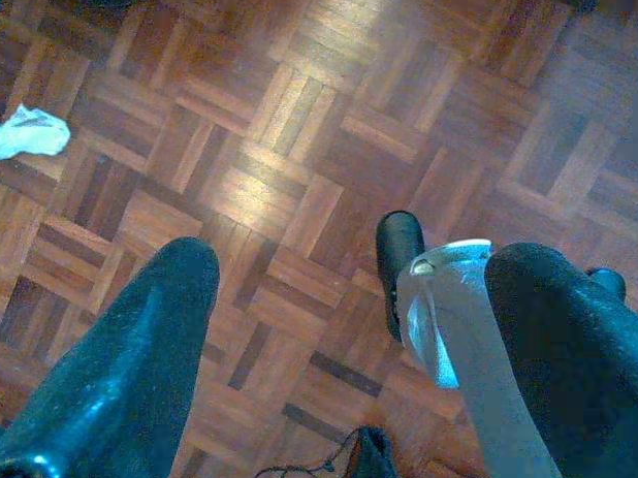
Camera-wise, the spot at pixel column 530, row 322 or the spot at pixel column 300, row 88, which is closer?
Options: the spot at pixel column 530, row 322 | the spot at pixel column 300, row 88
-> the spot at pixel column 530, row 322
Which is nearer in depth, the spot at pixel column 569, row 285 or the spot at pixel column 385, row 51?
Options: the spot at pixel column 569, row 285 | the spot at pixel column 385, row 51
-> the spot at pixel column 569, row 285
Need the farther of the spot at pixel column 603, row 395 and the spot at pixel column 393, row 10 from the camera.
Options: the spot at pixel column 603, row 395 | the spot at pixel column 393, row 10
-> the spot at pixel column 393, row 10
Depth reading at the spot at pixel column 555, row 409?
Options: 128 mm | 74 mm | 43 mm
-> 74 mm
